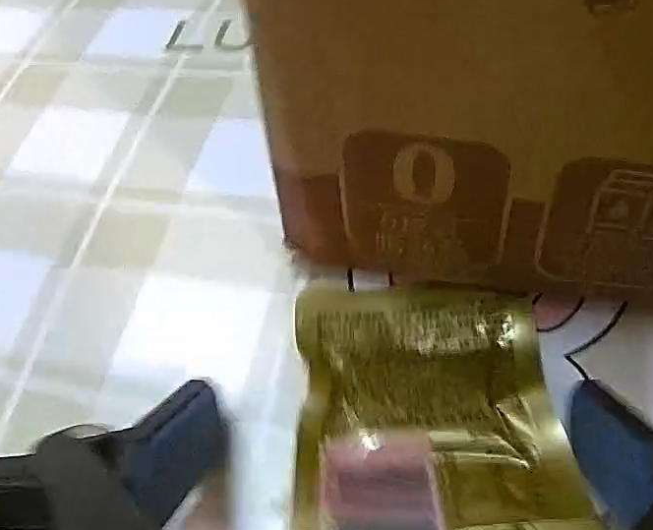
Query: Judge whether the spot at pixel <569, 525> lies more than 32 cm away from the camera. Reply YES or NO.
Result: NO
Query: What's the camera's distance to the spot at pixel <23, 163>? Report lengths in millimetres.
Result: The depth is 234 mm.
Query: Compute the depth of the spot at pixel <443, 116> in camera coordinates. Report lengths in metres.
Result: The depth is 0.145 m.
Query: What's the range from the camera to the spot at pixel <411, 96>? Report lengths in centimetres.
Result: 14.3 cm, roughly.
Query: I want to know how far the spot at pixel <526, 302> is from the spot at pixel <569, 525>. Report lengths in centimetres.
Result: I'd say 6.5 cm.
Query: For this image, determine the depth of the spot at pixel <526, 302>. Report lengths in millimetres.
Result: Somewhere near 182 mm.
